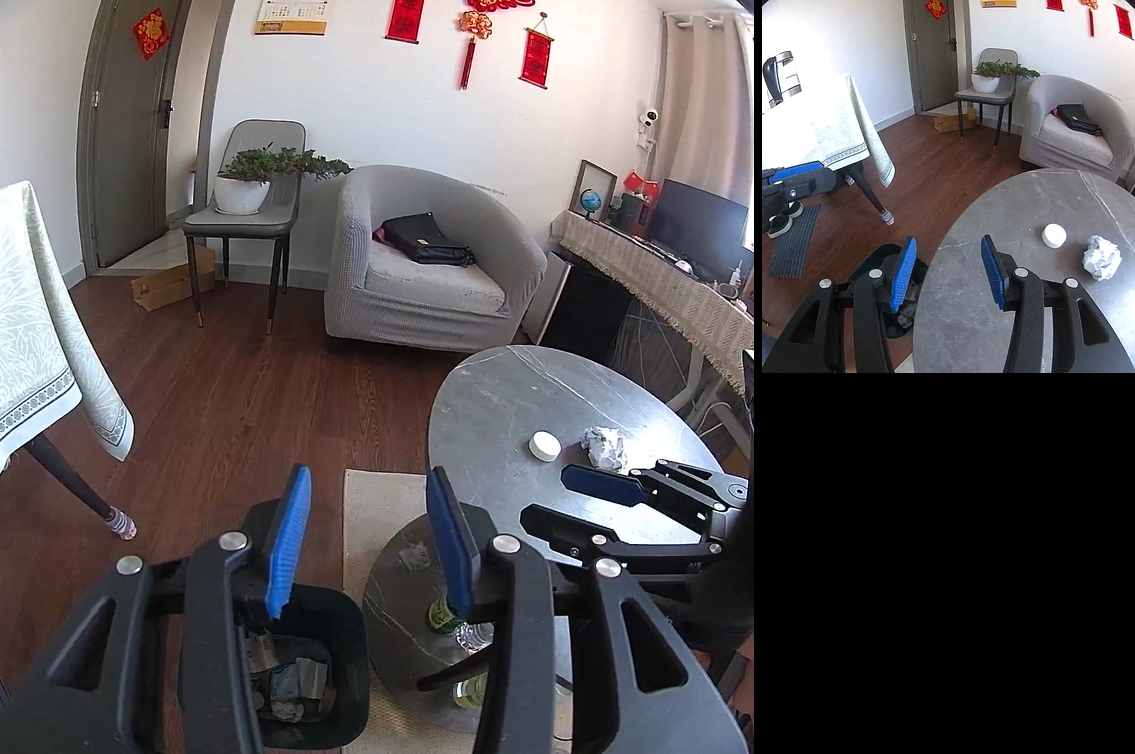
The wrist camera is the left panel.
camera to the black trash bin seen at 306,674 distance pls
441 millimeters
Depth to the plant seen at 242,198, please.
1136 millimeters
distance camera the grey armchair seen at 428,267
1164 millimeters
Quick one: the ball seen at 604,446 or point 395,274, which is farther out from the camera?
Point 395,274
